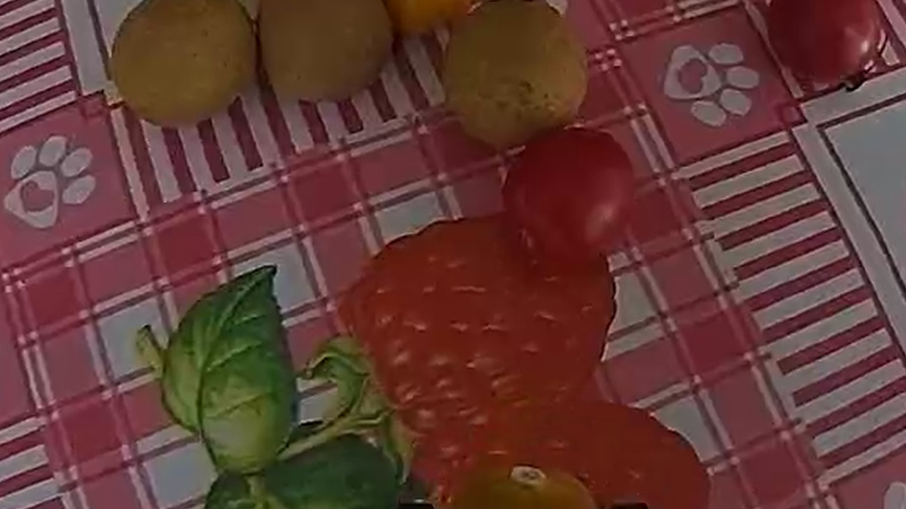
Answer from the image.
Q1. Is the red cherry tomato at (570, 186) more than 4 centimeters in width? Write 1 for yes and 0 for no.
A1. 0

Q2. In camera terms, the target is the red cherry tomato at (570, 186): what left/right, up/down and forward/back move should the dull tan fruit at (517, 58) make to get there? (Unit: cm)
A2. right by 0.9, down by 2.2, back by 0.2

